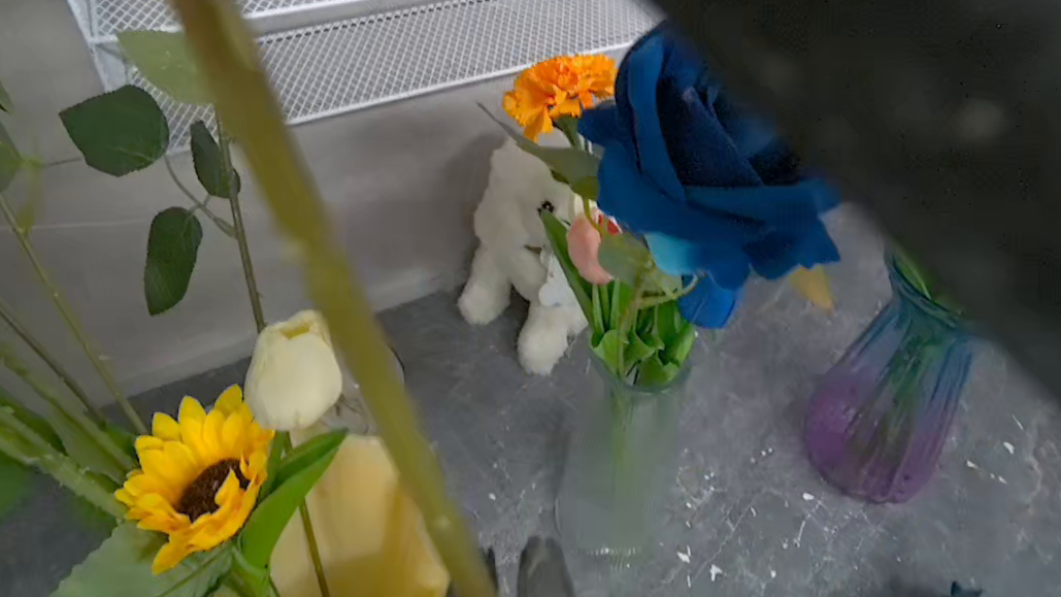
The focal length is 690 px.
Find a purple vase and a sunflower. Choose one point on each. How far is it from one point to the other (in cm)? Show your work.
Purple vase: pixel (886, 399), depth ≈ 54.4 cm
Sunflower: pixel (205, 455), depth ≈ 31.7 cm
Offset across the image ≈ 43.7 cm
Depth offset = 54.4 − 31.7 = 22.7 cm
Total distance = √(offset across the image² + depth offset²) = √(43.7² + 22.7²) = 49.2 cm
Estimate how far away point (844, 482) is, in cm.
59.6
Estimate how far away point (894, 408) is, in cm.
54.1
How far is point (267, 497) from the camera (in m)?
0.302
